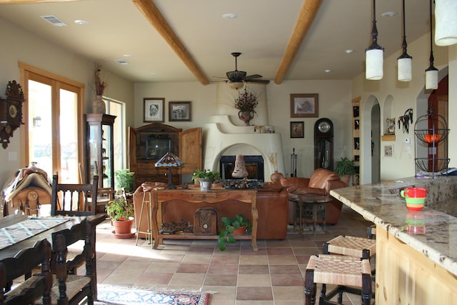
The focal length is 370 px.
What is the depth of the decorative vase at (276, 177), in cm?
753.5
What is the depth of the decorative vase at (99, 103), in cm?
690.2
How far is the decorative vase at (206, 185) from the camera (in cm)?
478.9
